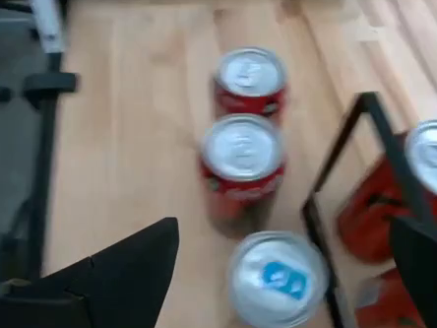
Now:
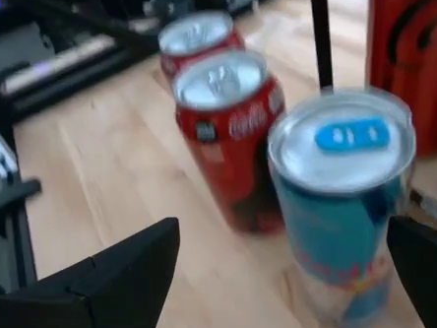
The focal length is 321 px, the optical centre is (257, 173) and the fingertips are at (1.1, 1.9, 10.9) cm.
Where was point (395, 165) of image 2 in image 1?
[293, 316]
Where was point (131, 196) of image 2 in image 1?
[150, 137]
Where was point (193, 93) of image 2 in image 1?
[221, 141]
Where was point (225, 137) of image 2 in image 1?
[223, 193]
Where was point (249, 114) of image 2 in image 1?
[246, 191]
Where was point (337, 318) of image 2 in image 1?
[241, 320]
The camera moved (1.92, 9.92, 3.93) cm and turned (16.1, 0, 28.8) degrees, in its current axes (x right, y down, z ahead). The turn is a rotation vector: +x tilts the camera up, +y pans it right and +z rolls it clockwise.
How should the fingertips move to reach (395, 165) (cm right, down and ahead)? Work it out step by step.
In image 1: (293, 316)
Lens distortion: small
Corrected for the turn = (293, 316) rotated by (-16.1, 0, -28.8) degrees = (400, 394)
Disparity in y = 394 - 165 = 229 px
Pixels from centre = 394 - 173 = 221 px
Depth = (focal length * move down - pixels from centre * move ahead) / disparity = (321 * 9.92 - 221 * 3.93) / 229 = (3184.32 - 868.53) / 229 = 2315.79 / 229 = 10.1 cm
Right of the camera = (x - centre x) * depth / focal length = (395 - 257) * 10.1 / 321 = 4.3 cm
Down from the camera = (y - centre y) * depth / focal length = (165 - 173) * 10.1 / 321 = -0.3 cm
Offset = (right, down, depth) - fingertips = (4.3, -0.3, 10.1) - (1.1, 1.9, 10.9) = (3.2, -2.2, -0.8) cm
Would closing now pinch that exact spot? no
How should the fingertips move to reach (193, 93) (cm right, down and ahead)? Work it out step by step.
In image 1: (221, 141)
Lens distortion: small
Corrected for the turn = (221, 141) rotated by (-16.1, 0, -28.8) degrees = (232, 250)
Disparity in y = 250 - 93 = 157 px
Pixels from centre = 250 - 173 = 77 px
Depth = (focal length * move down - pixels from centre * move ahead) / disparity = (321 * 9.92 - 77 * 3.93) / 157 = (3184.32 - 302.61) / 157 = 2881.71 / 157 = 18.4 cm
Right of the camera = (x - centre x) * depth / focal length = (193 - 257) * 18.4 / 321 = -3.7 cm
Down from the camera = (y - centre y) * depth / focal length = (93 - 173) * 18.4 / 321 = -4.6 cm
Offset = (right, down, depth) - fingertips = (-3.7, -4.6, 18.4) - (1.1, 1.9, 10.9) = (-4.8, -6.5, 7.5) cm
Would closing now pinch that exact spot? no
